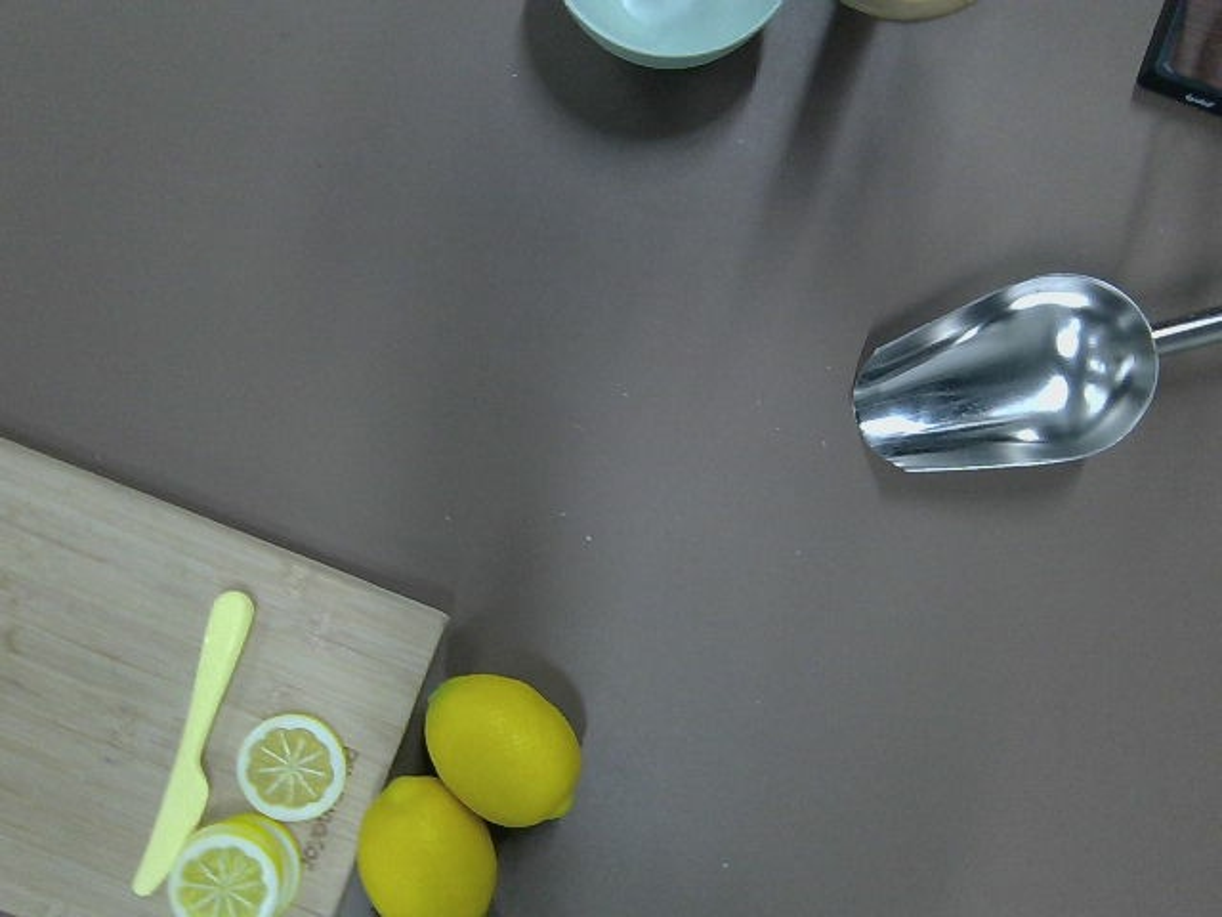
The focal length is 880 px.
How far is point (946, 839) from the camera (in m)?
0.499
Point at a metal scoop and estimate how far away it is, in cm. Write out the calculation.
Position in the image: (1037, 373)
Opposite edges: (1032, 280), (1045, 463)
Size in pixels = √((1045 - 1032)² + (463 - 280)²) = 183 px
Real size ≈ 9.7 cm
Depth = focal length · real size / size in pixels = 880 · 9.7 / 183 = 46.6 cm
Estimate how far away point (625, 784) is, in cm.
49.8
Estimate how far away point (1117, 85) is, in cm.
49.9
